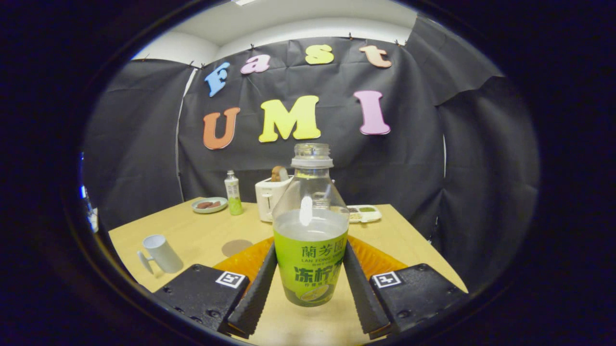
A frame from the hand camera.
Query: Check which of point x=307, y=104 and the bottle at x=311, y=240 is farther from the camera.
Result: Point x=307, y=104
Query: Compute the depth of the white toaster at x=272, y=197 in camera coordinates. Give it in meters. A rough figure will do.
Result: Approximately 0.52m
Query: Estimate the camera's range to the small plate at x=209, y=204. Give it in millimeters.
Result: Approximately 656mm
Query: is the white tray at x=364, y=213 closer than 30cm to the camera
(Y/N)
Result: N
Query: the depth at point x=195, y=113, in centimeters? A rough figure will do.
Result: Approximately 81cm
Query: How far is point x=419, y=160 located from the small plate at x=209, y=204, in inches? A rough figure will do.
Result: Approximately 45in
